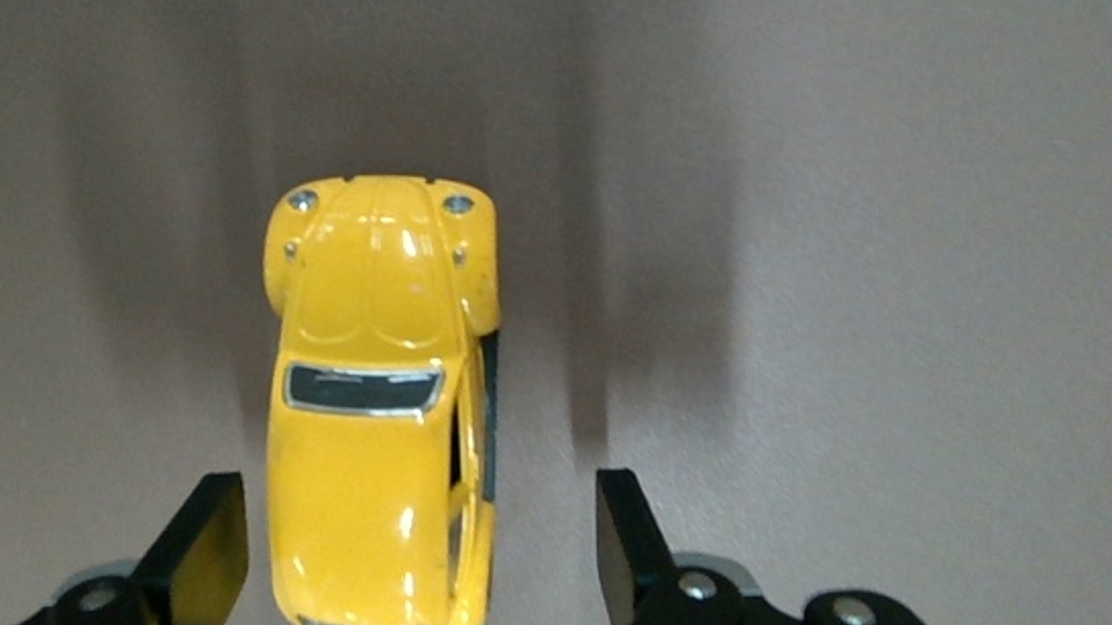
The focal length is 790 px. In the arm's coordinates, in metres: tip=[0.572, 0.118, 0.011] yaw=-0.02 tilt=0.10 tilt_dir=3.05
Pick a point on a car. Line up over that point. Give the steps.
Car: pixel (377, 389)
Spot straight below the gripper: (421, 495)
Offset right in the image ≈ -0.002 m
Offset up in the image ≈ 0.032 m
Image right, in the arm's axes = (cos(yaw), sin(yaw)) = (cos(-0.02), sin(-0.02)) = (1.000, -0.020)
Image up, in the arm's axes = (-sin(yaw), cos(yaw)) = (0.020, 1.000)
Move = offset right × image right + offset up × image up = -0.002 × (1.000, -0.020) + 0.032 × (0.020, 1.000) = (-0.001, 0.032) m
New position = tip + move = (0.572, 0.118) + (-0.001, 0.032) = (0.571, 0.150) m
Distance to move = √((-0.001)² + 0.032²) = 0.032 m
Lined up already (within 0.02 m)? 0.032 ≥ 0.02, so no
